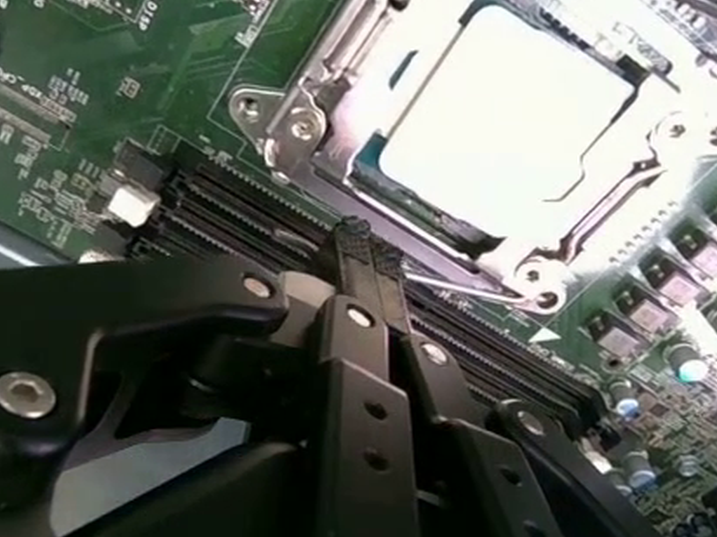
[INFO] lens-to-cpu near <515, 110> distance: 6.1 in.
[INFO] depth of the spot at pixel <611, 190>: 6.6 in.
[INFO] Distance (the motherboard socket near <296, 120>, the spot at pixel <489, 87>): 1.7 in.
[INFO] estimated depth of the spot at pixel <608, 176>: 6.5 in.
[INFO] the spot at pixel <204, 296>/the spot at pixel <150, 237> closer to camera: The spot at pixel <204, 296>.
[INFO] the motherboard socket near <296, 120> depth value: 6.2 in.
